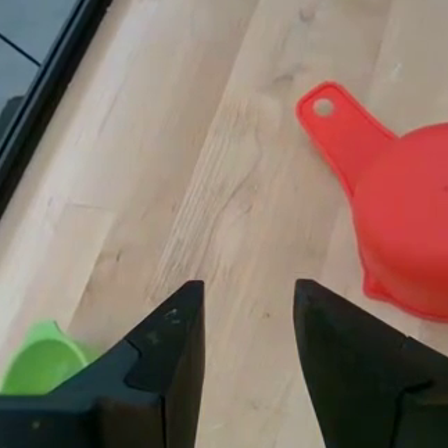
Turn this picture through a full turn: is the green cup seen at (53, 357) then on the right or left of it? left
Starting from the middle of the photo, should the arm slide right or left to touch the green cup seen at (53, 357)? left
